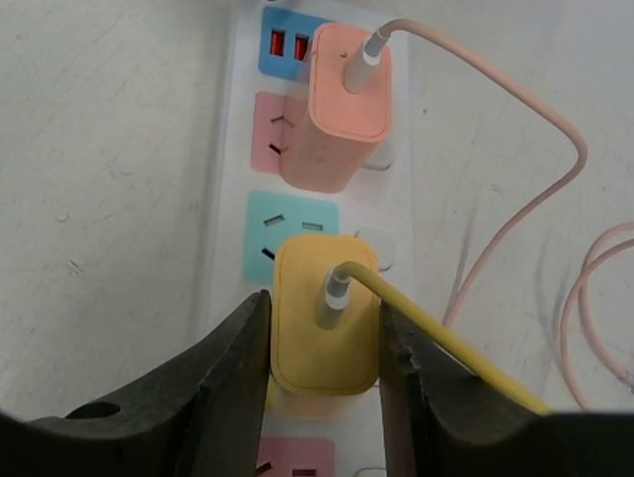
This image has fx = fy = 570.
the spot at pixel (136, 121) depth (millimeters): 234
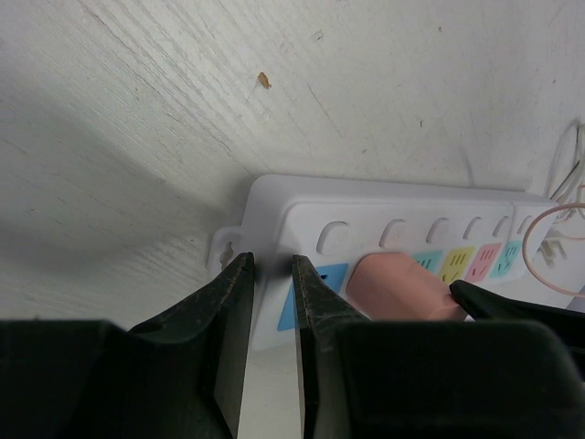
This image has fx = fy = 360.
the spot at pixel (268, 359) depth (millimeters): 226
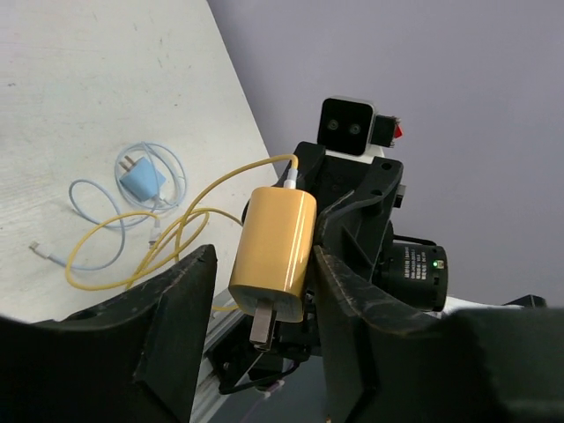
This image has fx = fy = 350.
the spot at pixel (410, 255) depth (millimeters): 285
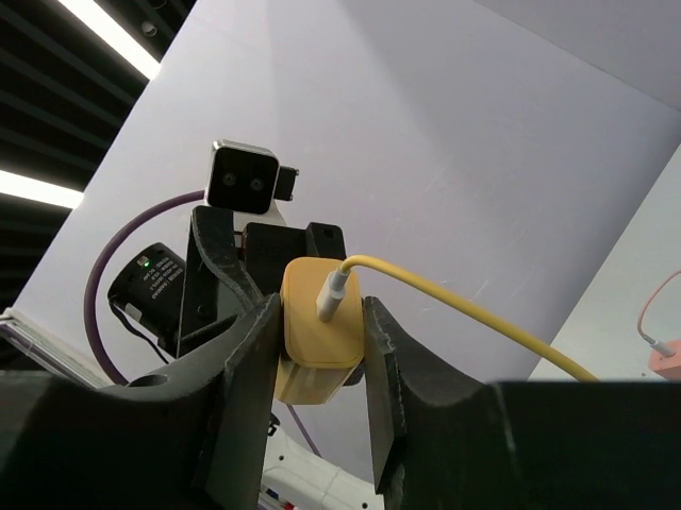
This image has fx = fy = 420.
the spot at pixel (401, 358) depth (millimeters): 90
